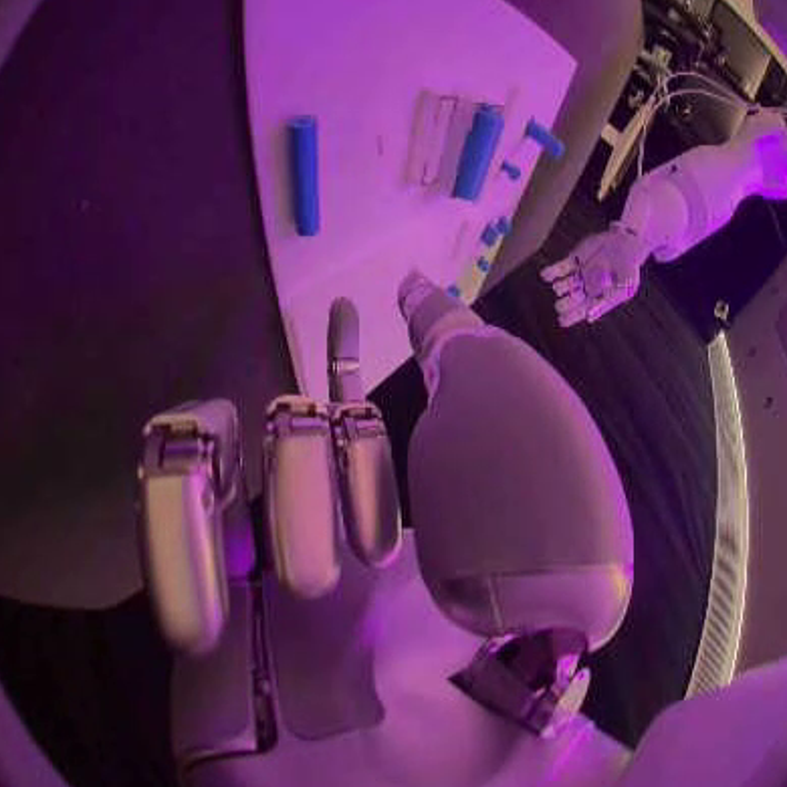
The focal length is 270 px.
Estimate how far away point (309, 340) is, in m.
0.223
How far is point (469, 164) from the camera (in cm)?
18.5
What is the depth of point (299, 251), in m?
0.157
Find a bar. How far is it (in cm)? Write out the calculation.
Position in the image: (303, 172)
Edges: (302, 116), (306, 235)
Size in the image = sqrt((306 - 302)^2 + (235 - 116)^2) = 119 px
Real size: about 5.1 cm
Depth = focal length * real size / size in the image = 270 * 5.1 / 119 = 11.6 cm
